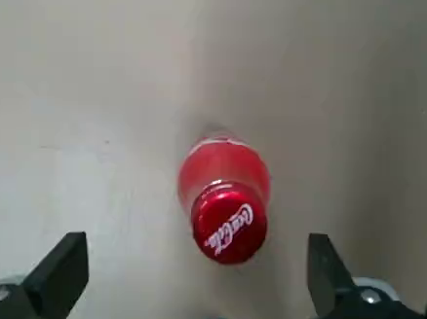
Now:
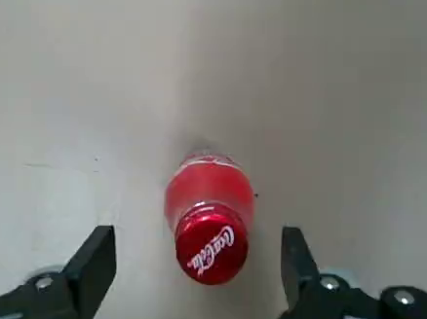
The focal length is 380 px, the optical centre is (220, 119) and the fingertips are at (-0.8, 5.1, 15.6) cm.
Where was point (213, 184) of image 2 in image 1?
[229, 163]
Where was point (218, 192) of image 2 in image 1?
[235, 170]
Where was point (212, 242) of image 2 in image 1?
[230, 221]
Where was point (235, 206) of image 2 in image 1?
[253, 184]
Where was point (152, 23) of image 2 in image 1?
[162, 7]
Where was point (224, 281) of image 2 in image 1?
[243, 260]
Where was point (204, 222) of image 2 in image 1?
[221, 200]
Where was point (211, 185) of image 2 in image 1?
[226, 164]
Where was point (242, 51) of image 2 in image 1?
[254, 35]
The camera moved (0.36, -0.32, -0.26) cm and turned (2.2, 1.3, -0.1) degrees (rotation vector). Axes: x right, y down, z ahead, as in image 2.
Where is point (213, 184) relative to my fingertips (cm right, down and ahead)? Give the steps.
In image 1: (229, 163)
Lens distortion: small
Corrected for the turn = (229, 163) rotated by (-2.2, -1.3, 0.1) degrees = (220, 178)
Parallax in x = 220 − 213 = 7 px, too small to triangulate
Depth by eye ≈ 17.7 cm
Right of the camera = (x − centre x) × depth ÷ focal length = (213 − 220) × 17.7 ÷ 380 = -0.3 cm
Down from the camera = (y − centre y) × depth ÷ focal length = (184 − 119) × 17.7 ÷ 380 = 3.0 cm
Offset = (right, down, depth) − fingertips = (-0.3, 3.0, 17.7) − (-0.8, 5.1, 15.6) = (0.5, -2.1, 2.1) cm
Would closing now pinch that exact spot? no
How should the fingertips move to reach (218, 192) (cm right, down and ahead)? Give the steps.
In image 1: (235, 170)
Lens distortion: small
Corrected for the turn = (235, 170) rotated by (-2.2, -1.3, 0.1) degrees = (226, 185)
Parallax in x = 226 − 218 = 8 px, too small to triangulate
Depth by eye ≈ 16.9 cm
Right of the camera = (x − centre x) × depth ÷ focal length = (218 − 220) × 16.9 ÷ 380 = -0.1 cm
Down from the camera = (y − centre y) × depth ÷ focal length = (192 − 119) × 16.9 ÷ 380 = 3.2 cm
Offset = (right, down, depth) − fingertips = (-0.1, 3.2, 16.9) − (-0.8, 5.1, 15.6) = (0.7, -1.9, 1.3) cm
Would closing now pinch that exact spot? no
